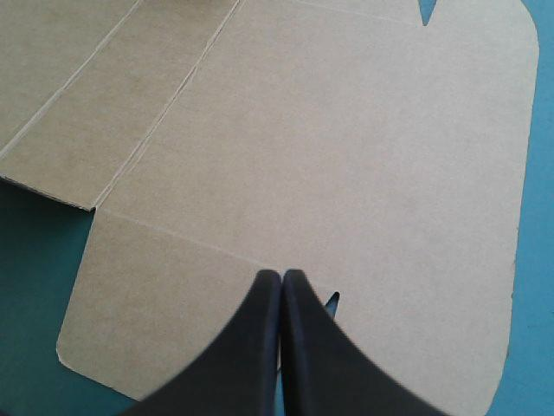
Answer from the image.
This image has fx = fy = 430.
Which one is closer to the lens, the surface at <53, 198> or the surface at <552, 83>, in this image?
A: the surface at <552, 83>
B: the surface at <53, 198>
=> B
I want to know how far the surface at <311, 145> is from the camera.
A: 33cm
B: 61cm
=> A
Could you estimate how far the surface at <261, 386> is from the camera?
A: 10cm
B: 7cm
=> B
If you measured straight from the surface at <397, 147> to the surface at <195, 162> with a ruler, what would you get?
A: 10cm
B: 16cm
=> B
